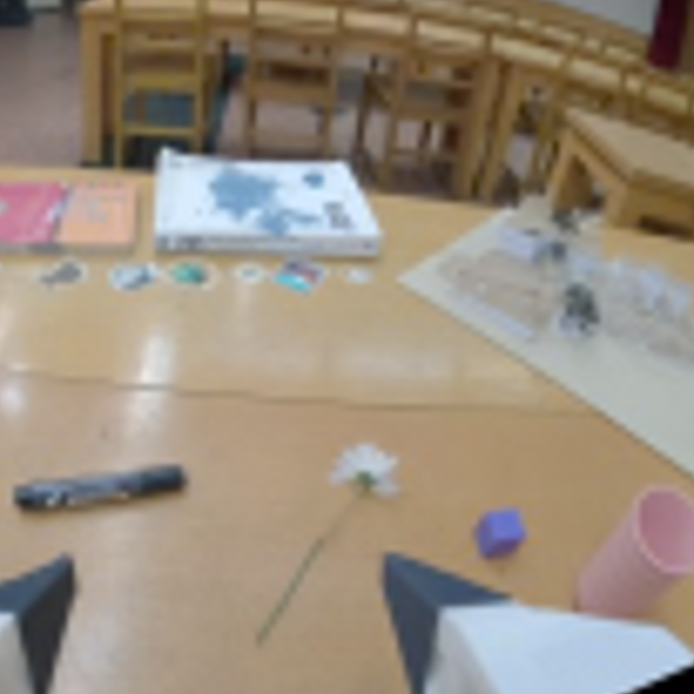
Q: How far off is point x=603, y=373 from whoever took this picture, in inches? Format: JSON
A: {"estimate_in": 26.5}
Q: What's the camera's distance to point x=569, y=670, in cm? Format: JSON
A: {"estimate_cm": 7.9}
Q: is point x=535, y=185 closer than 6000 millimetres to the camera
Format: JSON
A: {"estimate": true}
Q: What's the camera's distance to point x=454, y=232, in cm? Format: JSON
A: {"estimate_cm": 86.3}
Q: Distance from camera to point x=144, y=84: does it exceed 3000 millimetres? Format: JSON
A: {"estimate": false}
